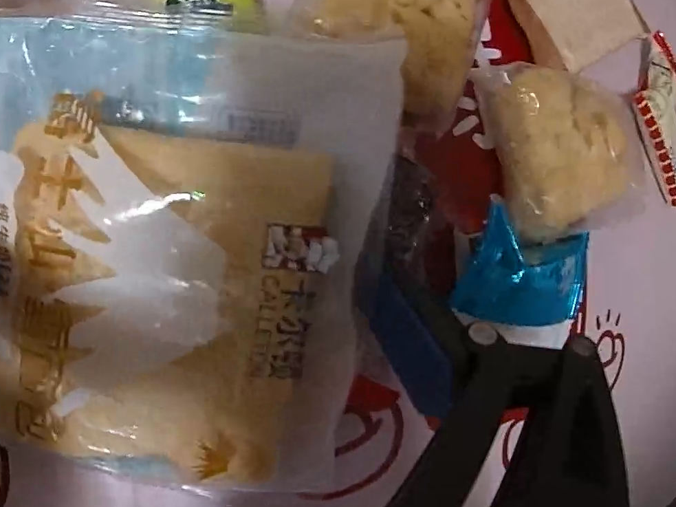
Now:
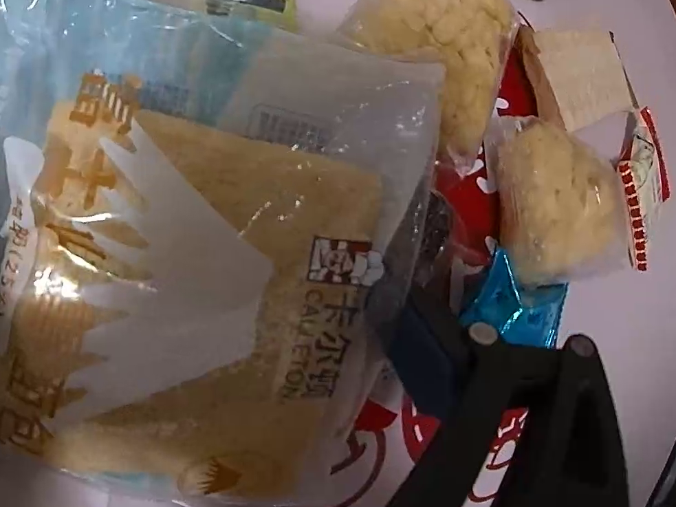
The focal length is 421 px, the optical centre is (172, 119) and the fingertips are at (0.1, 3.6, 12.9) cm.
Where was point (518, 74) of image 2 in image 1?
[507, 20]
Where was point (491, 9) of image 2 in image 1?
out of view
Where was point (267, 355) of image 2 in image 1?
[230, 339]
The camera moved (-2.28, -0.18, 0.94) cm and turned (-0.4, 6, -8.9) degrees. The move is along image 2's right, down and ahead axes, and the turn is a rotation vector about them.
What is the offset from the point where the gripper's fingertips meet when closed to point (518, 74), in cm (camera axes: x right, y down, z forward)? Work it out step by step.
In image 1: (507, 20)
Lens distortion: too large to triangulate
Depth by eye ≈ 15.4 cm
Right of the camera ≈ 17.0 cm
Down from the camera ≈ -2.2 cm
Offset = (right, down, depth) - fingertips = (17.0, -2.2, 15.4) - (0.1, 3.6, 12.9) = (16.9, -5.8, 2.5) cm
If I closed now, would that point be between the fingertips? no
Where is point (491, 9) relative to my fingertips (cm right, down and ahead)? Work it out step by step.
In image 1: out of view, so can't triangulate
Depth by eye ≈ 13.3 cm
Right of the camera ≈ 13.2 cm
Down from the camera ≈ -4.5 cm
Offset = (right, down, depth) - fingertips = (13.2, -4.5, 13.3) - (0.1, 3.6, 12.9) = (13.1, -8.1, 0.4) cm
If I closed now, would that point be between the fingertips? no
